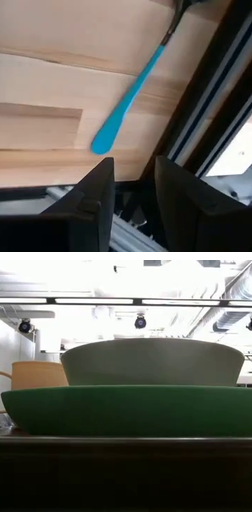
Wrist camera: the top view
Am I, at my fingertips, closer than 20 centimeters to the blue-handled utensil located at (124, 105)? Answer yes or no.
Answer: Yes.
